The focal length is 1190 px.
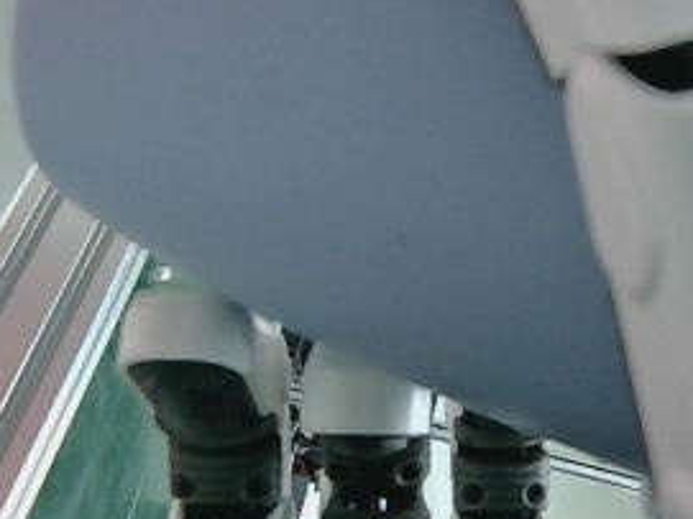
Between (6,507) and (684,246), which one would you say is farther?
(6,507)

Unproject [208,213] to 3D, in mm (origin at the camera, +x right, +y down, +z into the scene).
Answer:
(-14, -5, 118)

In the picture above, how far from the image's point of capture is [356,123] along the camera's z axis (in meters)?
0.109

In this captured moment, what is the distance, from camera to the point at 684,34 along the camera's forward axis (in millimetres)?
76

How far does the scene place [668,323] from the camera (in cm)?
7.6

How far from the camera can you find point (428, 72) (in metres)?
0.106

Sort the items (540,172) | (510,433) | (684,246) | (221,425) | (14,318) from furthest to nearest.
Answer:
(14,318), (510,433), (221,425), (540,172), (684,246)

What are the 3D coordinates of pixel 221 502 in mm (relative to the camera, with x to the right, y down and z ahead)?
(-18, 36, 176)

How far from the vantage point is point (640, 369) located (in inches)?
3.14

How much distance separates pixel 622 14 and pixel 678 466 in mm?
30

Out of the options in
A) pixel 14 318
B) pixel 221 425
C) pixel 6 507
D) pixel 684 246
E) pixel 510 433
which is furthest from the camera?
pixel 14 318

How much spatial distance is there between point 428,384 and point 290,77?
0.034 meters

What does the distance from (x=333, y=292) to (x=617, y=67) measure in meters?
0.045

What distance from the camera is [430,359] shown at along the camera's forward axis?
11.6 centimetres

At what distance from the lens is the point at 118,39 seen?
4.65 inches

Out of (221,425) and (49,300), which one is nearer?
(221,425)

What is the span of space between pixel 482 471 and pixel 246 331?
0.063 meters

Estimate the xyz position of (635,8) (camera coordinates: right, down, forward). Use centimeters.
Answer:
(1.9, -1.6, 7.8)

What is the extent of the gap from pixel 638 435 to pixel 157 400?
75 millimetres

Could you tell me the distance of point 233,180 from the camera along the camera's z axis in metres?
0.115

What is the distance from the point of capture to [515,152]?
4.10 inches

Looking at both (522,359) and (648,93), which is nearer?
(648,93)
